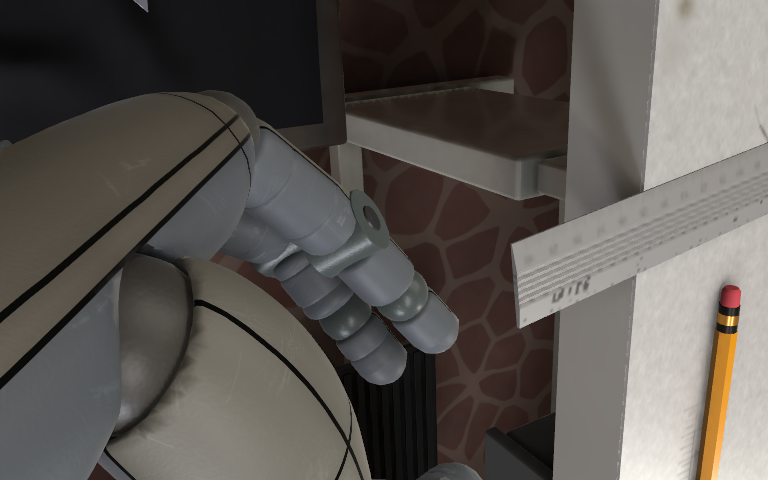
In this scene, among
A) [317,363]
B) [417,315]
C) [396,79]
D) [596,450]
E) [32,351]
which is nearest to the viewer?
[32,351]

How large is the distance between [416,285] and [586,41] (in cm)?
12.3

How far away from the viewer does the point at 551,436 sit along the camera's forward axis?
1.222 feet

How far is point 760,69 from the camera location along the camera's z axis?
0.248 m

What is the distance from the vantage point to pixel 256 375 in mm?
84

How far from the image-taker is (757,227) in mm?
274

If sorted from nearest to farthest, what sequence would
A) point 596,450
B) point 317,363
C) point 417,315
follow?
1. point 317,363
2. point 417,315
3. point 596,450

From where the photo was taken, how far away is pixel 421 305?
174 millimetres

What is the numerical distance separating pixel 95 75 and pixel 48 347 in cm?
42.7

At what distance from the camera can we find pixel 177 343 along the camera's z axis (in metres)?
0.081

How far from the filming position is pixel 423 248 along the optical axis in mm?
1153

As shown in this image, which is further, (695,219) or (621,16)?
(695,219)

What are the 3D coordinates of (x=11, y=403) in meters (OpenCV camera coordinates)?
(-0.032, 0.014, 0.061)

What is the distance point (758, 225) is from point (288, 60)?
346 mm

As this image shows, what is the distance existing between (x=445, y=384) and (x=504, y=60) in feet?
1.875

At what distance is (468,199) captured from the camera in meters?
1.172

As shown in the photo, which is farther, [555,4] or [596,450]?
[555,4]

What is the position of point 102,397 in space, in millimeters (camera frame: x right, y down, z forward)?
(-29, 16, 71)

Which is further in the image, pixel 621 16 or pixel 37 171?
pixel 621 16

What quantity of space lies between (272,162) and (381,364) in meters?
0.071

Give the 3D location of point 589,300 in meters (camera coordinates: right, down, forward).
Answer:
(0.079, 0.023, 0.268)

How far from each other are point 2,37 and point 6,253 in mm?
417

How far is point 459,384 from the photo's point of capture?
4.196ft
